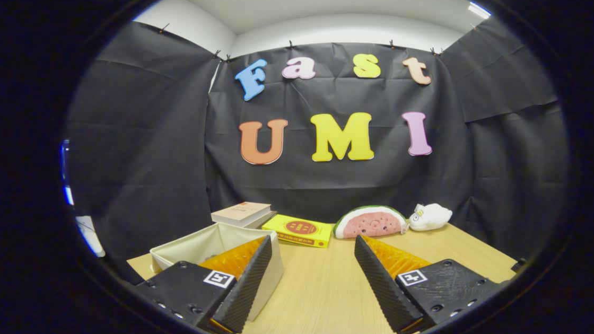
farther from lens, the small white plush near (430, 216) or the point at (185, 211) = the point at (185, 211)
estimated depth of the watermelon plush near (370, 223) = 59 cm
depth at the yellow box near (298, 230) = 63 cm
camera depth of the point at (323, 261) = 46 cm
